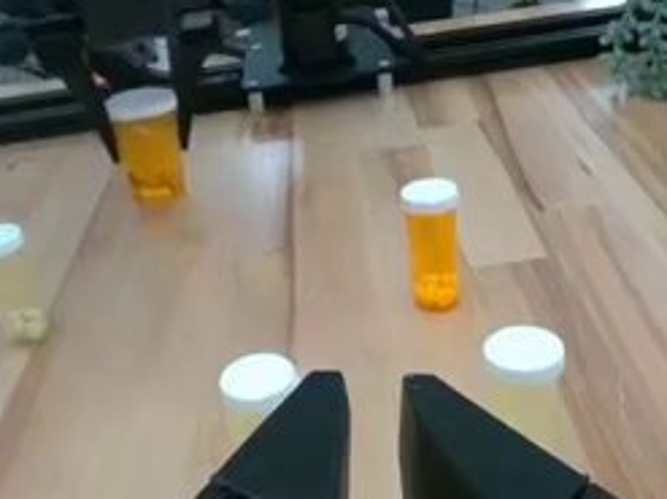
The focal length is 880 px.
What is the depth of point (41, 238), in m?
0.570
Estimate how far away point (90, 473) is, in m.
0.362
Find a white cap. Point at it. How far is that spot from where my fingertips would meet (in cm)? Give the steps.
Where the fingertips would meet: pixel (390, 404), depth ≈ 10.9 cm
White cap: pixel (525, 346), depth ≈ 29.2 cm
Ahead = object depth - fingertip depth = 29.2 - 10.9 = 18.3 cm
Right of the fingertips ≈ 6.3 cm
Down from the fingertips ≈ 1.2 cm
Distance = √(ahead² + right² + down²) = √(18.3² + 6.3² + 1.2²) = 19.4 cm
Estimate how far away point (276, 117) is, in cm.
70.7
